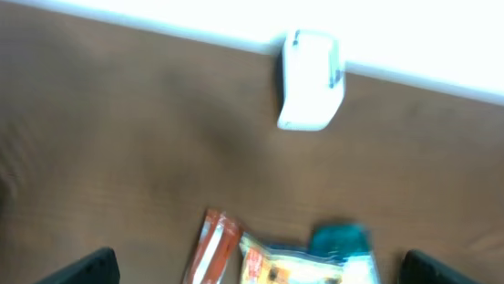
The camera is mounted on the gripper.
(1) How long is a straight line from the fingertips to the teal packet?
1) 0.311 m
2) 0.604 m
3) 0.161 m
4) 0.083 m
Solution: 1)
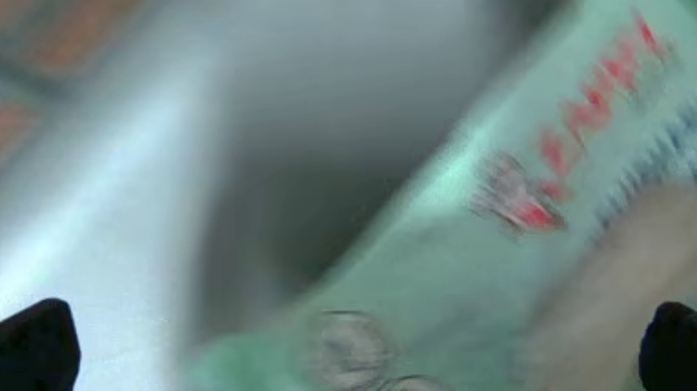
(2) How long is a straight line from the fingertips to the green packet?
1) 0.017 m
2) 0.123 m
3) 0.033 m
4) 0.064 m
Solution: 4)
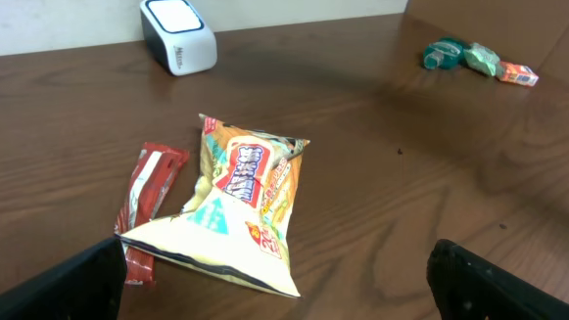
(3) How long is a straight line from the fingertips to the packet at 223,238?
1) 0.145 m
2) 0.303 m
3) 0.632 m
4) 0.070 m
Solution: 1)
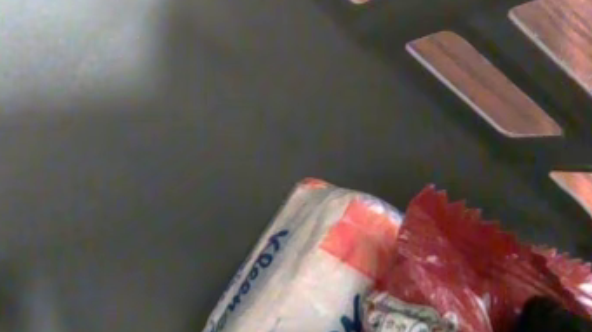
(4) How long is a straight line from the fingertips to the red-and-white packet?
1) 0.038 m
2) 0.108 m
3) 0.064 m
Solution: 1)
